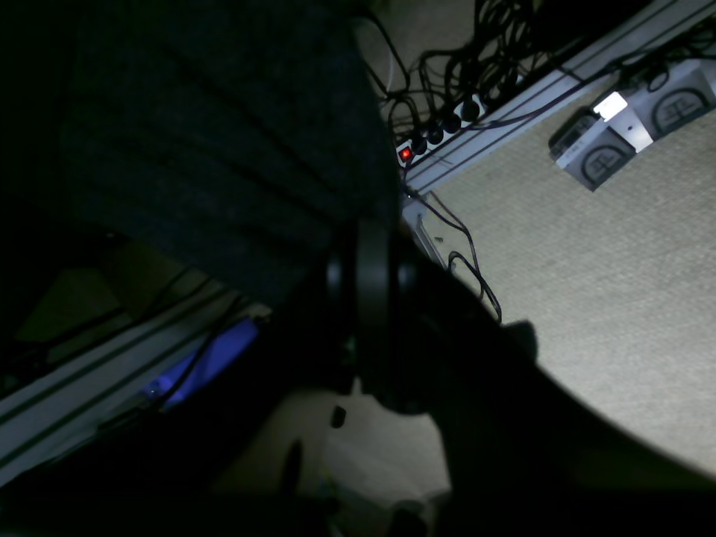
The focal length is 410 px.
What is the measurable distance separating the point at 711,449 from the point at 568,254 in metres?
0.518

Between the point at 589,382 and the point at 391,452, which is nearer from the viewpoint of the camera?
the point at 589,382

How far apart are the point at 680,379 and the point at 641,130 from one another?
1.686 feet

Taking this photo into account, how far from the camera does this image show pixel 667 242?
71.4 centimetres

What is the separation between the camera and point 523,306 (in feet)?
2.958

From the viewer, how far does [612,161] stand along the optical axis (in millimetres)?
686

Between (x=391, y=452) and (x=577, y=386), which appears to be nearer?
(x=577, y=386)

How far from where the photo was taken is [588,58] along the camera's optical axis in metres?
0.617

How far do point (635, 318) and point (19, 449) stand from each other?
0.953 meters

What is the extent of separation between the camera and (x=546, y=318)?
885mm

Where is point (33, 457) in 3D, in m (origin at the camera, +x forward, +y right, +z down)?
(0.367, -0.279, 0.163)

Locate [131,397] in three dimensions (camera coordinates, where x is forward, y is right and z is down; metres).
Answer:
(0.429, -0.228, 0.131)

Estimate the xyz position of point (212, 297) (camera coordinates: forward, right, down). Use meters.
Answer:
(0.520, -0.179, 0.037)

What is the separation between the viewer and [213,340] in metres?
0.494

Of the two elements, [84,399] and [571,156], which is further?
[571,156]

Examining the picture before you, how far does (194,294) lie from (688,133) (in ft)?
2.622

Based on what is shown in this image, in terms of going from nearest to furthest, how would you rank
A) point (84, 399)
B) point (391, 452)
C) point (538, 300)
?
point (84, 399)
point (538, 300)
point (391, 452)

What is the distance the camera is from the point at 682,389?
79.4cm

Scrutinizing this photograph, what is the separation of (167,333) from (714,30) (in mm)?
817

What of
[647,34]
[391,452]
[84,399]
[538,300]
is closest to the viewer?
[84,399]

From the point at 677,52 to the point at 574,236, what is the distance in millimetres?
343

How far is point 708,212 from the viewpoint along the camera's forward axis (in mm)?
667

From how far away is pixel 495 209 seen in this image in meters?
0.850
